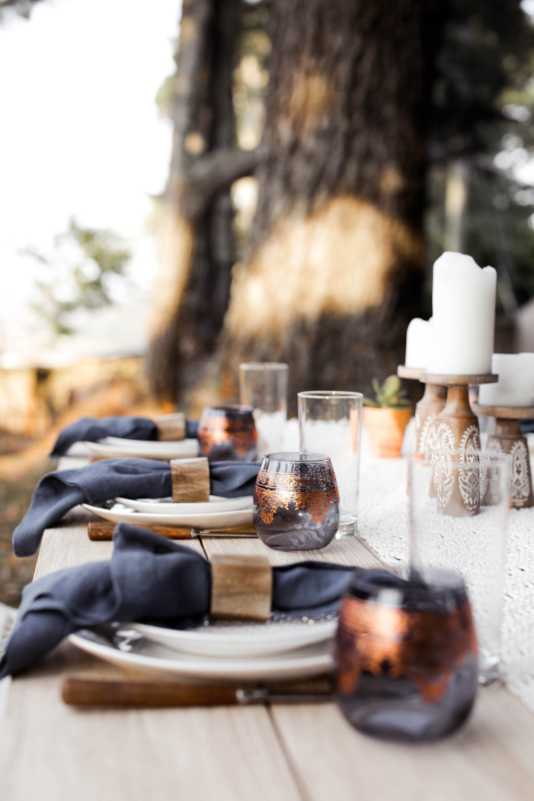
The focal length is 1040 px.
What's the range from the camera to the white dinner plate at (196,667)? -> 70 centimetres.
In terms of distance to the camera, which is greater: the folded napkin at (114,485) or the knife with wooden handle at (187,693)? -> The folded napkin.
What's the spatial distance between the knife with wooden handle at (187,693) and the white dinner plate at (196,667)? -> 2 centimetres.
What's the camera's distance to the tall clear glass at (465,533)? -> 80 centimetres.
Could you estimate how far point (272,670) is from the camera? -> 70 centimetres.
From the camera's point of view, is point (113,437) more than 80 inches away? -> No.
